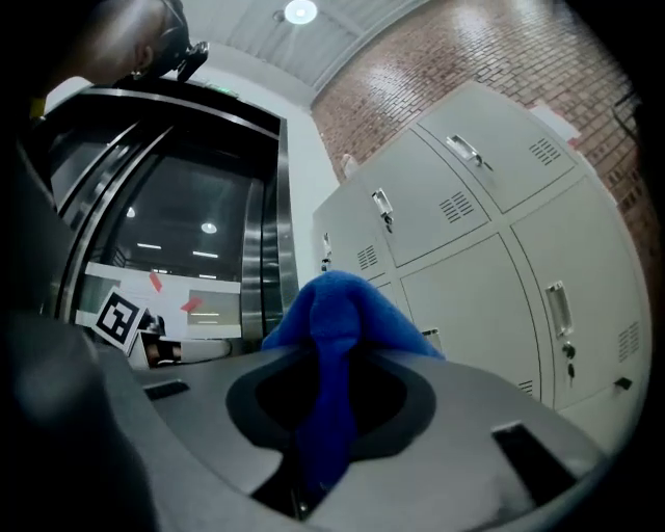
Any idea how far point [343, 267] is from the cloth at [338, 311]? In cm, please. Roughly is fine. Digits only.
48
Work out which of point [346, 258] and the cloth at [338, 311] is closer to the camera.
cloth at [338, 311]
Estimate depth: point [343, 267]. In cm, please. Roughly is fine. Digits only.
57
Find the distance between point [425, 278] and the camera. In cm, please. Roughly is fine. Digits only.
35
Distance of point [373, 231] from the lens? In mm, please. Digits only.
484
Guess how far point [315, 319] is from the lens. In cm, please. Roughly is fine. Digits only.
9
